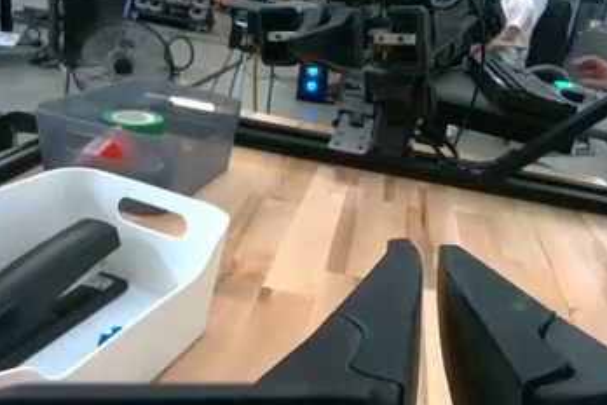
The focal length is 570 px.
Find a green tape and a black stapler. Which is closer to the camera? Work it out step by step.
Green tape: pixel (142, 121), depth ≈ 55.5 cm
Black stapler: pixel (27, 306), depth ≈ 32.4 cm
Comparison: 32.4 < 55.5
Closer to the camera: black stapler
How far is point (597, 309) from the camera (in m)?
0.511
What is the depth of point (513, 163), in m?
0.738
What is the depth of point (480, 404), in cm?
7.7
